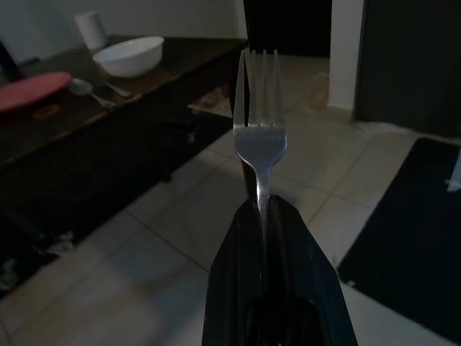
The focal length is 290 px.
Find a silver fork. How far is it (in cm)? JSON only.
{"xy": [260, 140], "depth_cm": 12.4}
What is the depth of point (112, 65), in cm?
54.8
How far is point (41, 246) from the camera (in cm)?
105.8
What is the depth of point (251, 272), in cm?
7.1
